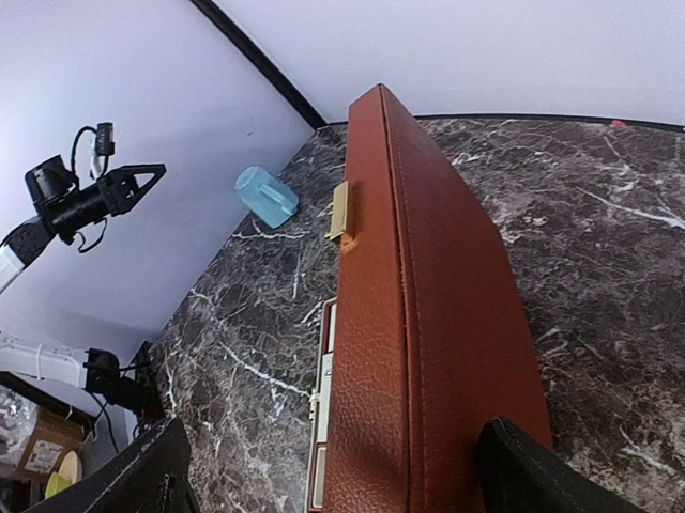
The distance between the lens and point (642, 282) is 239 mm.
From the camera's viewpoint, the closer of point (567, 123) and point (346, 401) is point (346, 401).
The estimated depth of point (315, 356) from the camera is 445 mm.
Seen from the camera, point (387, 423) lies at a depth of 79 mm.
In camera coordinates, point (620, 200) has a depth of 291 mm.
